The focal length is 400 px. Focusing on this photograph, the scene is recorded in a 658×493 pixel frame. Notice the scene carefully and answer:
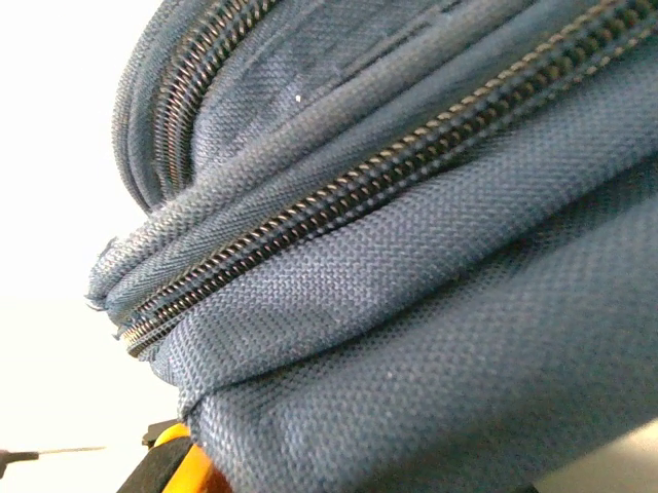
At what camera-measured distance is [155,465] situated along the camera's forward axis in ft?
0.184

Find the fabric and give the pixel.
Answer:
(411,308)

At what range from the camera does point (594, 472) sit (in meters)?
0.195

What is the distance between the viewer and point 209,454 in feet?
0.188

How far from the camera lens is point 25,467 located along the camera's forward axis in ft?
1.464

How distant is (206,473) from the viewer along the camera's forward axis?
0.055m

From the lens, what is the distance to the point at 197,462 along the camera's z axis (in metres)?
0.057

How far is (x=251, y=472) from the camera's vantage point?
52 mm

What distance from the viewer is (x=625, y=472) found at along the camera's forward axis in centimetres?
18.4
